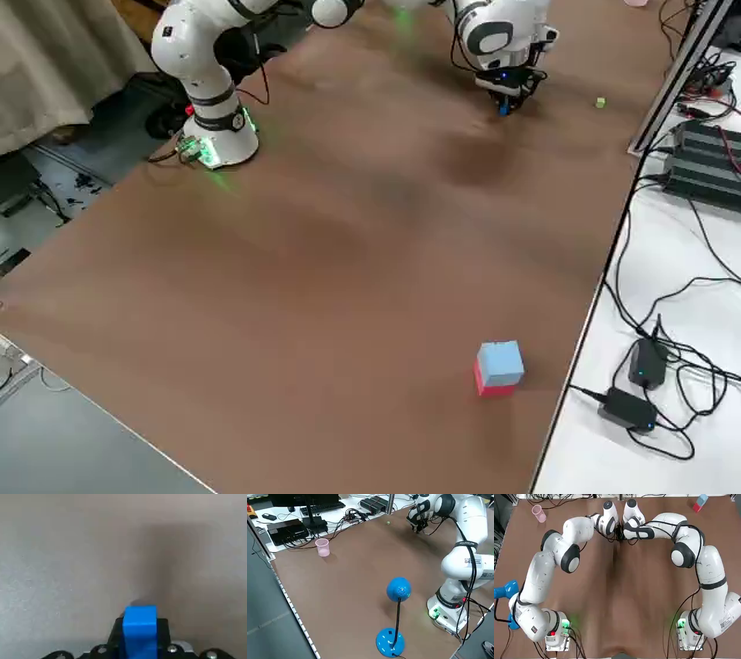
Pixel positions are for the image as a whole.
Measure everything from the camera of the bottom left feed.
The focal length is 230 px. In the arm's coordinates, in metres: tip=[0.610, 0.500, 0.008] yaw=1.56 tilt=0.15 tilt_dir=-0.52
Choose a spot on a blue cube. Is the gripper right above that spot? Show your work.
Blue cube: at (141, 638)
Where the gripper would land: (144, 628)
Error right in the picture ≈ 0.002 m
Error up in the picture ≈ 0.010 m, after correcting for the viewing angle (in raw pixels, the point is below the landing spot)
Picture right, in the arm's axes = (cos(yaw), sin(yaw)) = (cos(1.56), sin(1.56)) = (0.011, 1.000)
Picture up, in the arm's axes = (-sin(yaw), cos(yaw)) = (-1.000, 0.011)
Move = error right × picture right + error up × picture up = 0.002 × (0.011, 1.000) + 0.010 × (-1.000, 0.011) = (-0.010, 0.002) m
Goal = tip + move = (0.610, 0.500) + (-0.010, 0.002) = (0.600, 0.502) m
Length of the move = √((-0.010)² + 0.002²) = 0.010 m
Lined up (within 0.02 m)? 0.010 < 0.02, so yes
